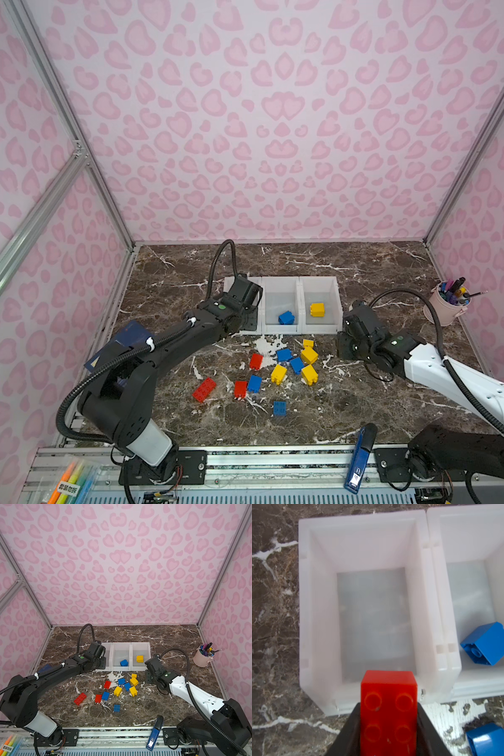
Find which of the surface at (490, 538) and the red lego near (388, 687) lies farther from the camera.
=> the surface at (490, 538)
If I'm looking through this camera, how far away is the surface at (448, 744) in cm?
=> about 17.6 cm
please estimate depth for the surface at (464, 572)
(Unit: cm)
=> about 19.9 cm
what is distance of the surface at (409, 668) to the camera
(Unit: cm)
=> about 18.7 cm
Is the surface at (438, 701) nearer to the camera than the surface at (298, 725), or the other way round?
=> the surface at (438, 701)
Can you tell how far the surface at (372, 548) is from the camera in cm?
=> about 16.3 cm
Quick check: how far is the surface at (298, 725) from the red lego near (388, 687) in cm?
=> about 17.8 cm
